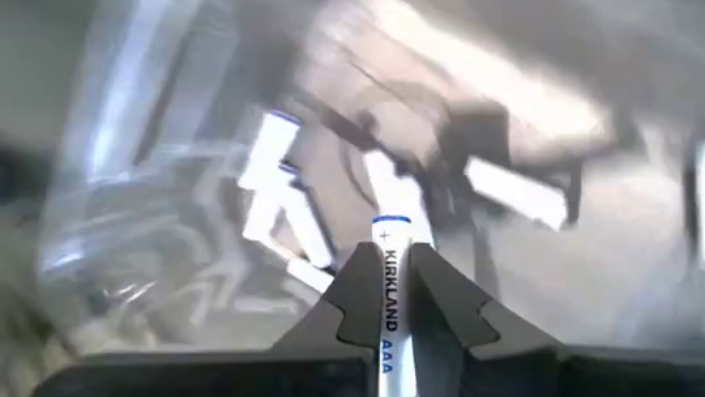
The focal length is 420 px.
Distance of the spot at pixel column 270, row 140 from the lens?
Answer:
~23.8 cm
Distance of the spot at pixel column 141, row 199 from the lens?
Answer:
~27.3 cm
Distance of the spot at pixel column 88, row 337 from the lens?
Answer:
~31.2 cm
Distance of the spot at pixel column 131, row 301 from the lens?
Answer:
~29.2 cm
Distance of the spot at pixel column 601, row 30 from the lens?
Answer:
~18.4 cm
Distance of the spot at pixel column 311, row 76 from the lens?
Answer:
~22.4 cm
